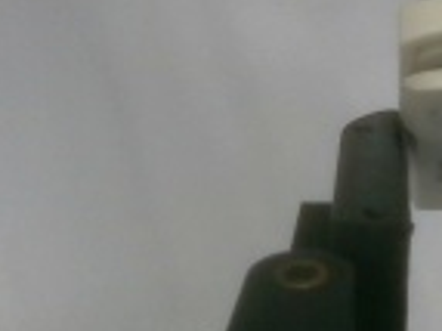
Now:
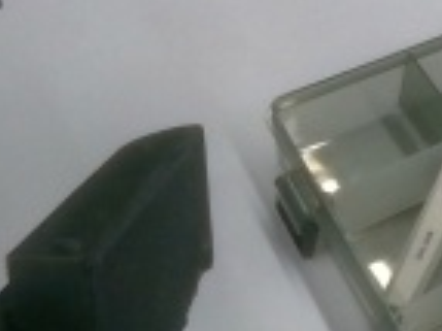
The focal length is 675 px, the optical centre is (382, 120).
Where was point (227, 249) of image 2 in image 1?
out of view
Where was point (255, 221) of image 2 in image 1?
out of view
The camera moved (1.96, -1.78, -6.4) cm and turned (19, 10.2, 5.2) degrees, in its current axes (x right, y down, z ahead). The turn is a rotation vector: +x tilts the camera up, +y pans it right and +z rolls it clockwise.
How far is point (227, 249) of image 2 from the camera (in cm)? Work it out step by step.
Same point in image 1: out of view, so can't triangulate
Depth by eye ≈ 26.9 cm
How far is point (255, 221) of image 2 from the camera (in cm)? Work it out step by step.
Same point in image 1: out of view, so can't triangulate
Depth by eye ≈ 27.8 cm
